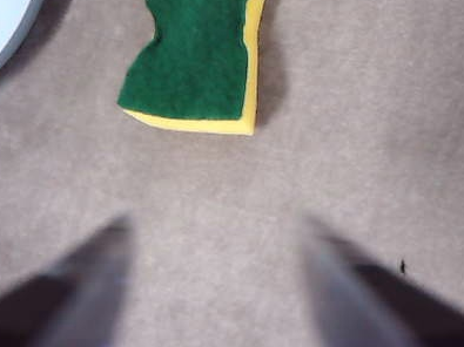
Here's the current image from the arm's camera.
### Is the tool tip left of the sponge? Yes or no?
no

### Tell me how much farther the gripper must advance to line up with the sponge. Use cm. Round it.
approximately 12 centimetres

